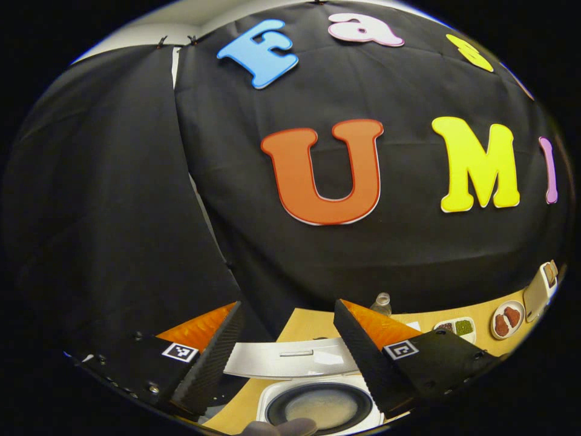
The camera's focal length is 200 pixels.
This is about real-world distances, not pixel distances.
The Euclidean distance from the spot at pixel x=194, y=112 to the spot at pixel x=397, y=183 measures 25.0 in.
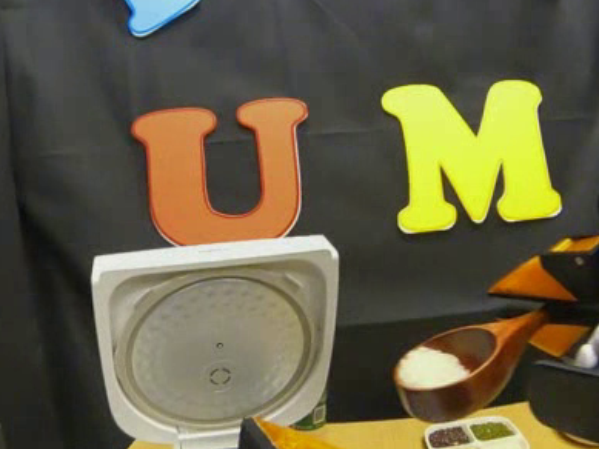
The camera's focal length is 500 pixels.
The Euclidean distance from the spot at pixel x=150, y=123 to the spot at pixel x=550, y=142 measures 29.9 in.
